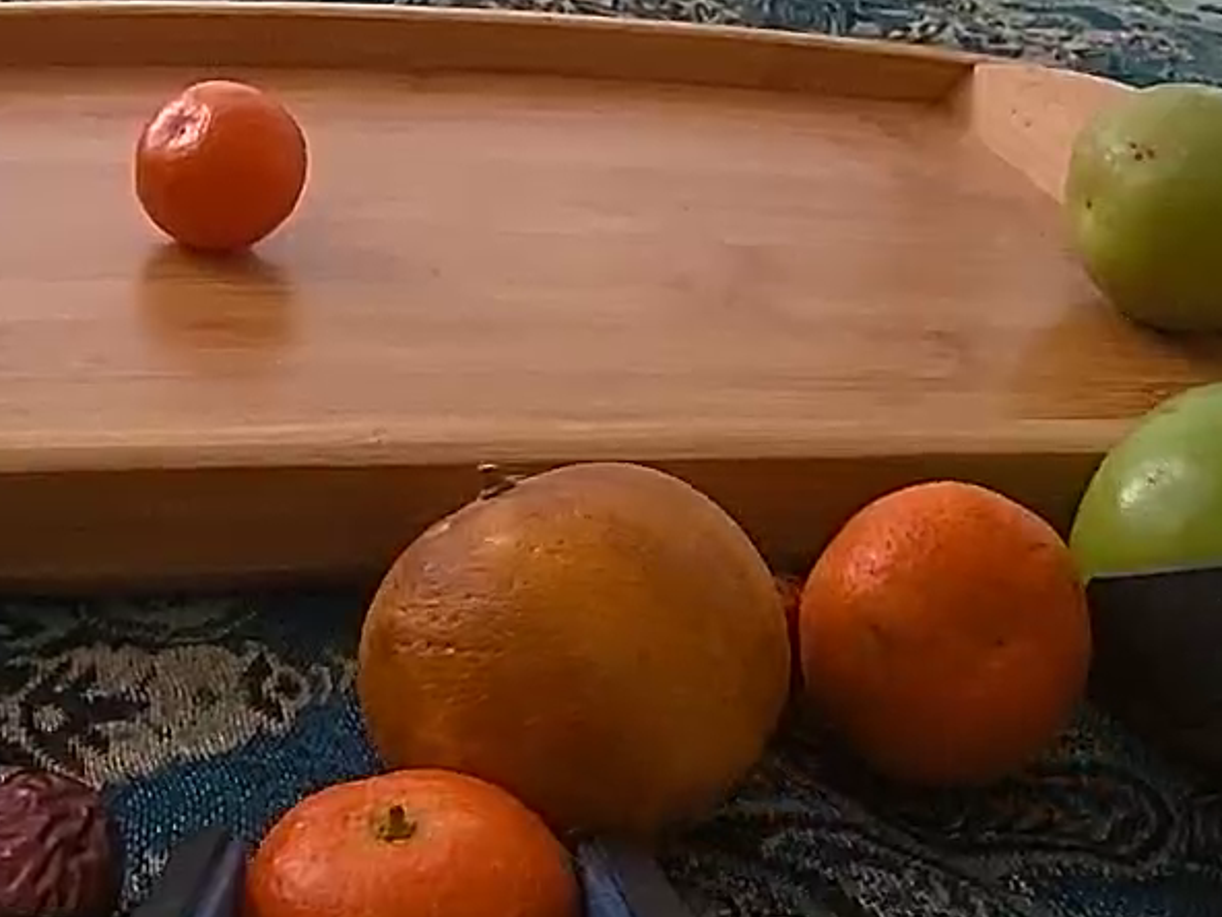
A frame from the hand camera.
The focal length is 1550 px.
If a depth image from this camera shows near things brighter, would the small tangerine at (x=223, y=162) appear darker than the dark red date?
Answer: yes
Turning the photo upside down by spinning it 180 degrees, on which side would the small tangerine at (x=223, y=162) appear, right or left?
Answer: right
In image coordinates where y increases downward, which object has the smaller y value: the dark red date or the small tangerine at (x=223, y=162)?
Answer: the small tangerine
